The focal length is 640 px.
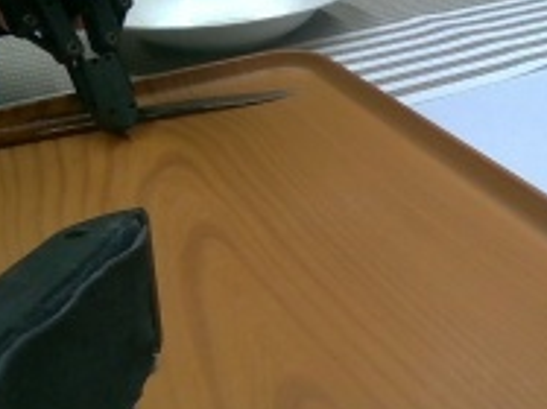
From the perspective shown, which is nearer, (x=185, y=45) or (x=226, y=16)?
(x=185, y=45)

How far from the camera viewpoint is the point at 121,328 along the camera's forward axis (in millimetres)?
81

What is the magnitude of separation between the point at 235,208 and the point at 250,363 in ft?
0.310

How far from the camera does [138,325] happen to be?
8.6 centimetres

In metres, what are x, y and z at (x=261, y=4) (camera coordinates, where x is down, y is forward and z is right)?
(-0.174, 0.558, -0.008)

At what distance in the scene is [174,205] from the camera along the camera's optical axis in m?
0.295

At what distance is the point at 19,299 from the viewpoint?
7.0 cm

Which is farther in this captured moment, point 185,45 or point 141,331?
point 185,45

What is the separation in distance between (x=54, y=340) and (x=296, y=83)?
13.67 inches

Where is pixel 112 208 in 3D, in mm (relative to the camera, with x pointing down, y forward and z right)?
(2, 301, -70)

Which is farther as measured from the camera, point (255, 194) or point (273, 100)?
point (273, 100)

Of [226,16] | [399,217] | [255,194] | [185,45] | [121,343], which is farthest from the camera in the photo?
[226,16]

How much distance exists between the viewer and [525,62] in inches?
16.07

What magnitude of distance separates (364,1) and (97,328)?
530 millimetres

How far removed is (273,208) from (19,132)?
0.168m

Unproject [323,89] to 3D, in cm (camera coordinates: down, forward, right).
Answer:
(-7.1, 39.2, 3.1)

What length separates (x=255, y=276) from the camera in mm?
245

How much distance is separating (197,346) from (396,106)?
0.181 meters

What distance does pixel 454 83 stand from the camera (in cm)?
38.8

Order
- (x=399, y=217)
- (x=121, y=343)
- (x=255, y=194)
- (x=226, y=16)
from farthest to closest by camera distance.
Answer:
(x=226, y=16)
(x=255, y=194)
(x=399, y=217)
(x=121, y=343)

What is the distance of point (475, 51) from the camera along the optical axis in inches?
17.09

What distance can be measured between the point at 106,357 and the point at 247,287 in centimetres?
16.1

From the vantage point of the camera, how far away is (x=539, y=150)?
1.004ft
